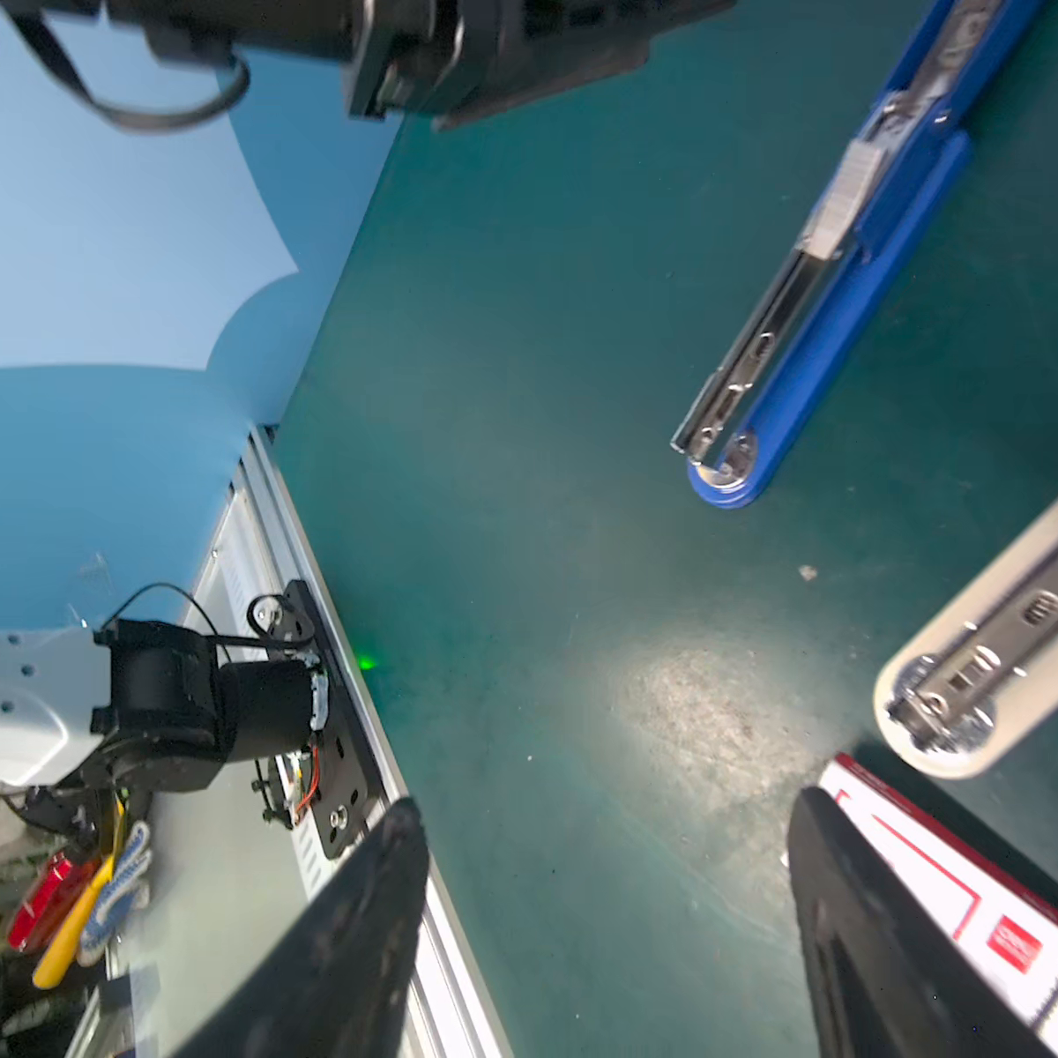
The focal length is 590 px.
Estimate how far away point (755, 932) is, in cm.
21.8
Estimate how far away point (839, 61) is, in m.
0.250
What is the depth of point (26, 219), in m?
0.458
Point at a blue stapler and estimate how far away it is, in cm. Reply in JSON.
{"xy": [905, 156], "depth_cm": 19.9}
